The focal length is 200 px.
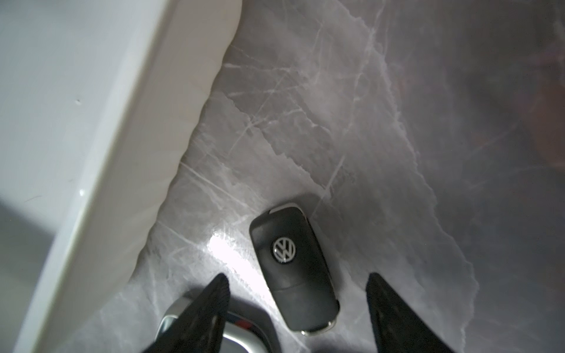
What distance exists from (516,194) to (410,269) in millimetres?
68

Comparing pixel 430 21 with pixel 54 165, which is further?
pixel 54 165

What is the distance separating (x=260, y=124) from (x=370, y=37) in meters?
0.075

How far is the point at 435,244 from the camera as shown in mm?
113

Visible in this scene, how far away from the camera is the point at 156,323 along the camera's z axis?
131 millimetres

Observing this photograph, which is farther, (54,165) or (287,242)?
(54,165)

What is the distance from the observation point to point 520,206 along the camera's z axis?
0.108 metres

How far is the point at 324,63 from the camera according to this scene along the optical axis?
112 millimetres

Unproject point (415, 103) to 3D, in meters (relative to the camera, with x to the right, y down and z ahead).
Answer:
(0.070, -0.036, 0.109)

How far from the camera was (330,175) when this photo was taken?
0.115m

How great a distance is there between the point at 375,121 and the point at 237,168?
0.084 meters

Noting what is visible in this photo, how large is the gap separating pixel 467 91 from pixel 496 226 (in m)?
0.072

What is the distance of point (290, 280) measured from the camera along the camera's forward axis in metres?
0.104

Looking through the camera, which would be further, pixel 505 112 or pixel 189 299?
pixel 189 299

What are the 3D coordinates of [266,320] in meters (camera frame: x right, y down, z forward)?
(-0.014, 0.088, 0.125)

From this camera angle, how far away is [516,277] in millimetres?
111

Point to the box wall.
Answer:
[91, 137]

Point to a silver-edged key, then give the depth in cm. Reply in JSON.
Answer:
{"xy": [244, 336], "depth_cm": 11.6}

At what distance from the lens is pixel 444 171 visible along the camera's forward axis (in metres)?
0.110

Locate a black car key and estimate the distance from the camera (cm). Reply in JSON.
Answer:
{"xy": [293, 262], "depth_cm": 10.3}
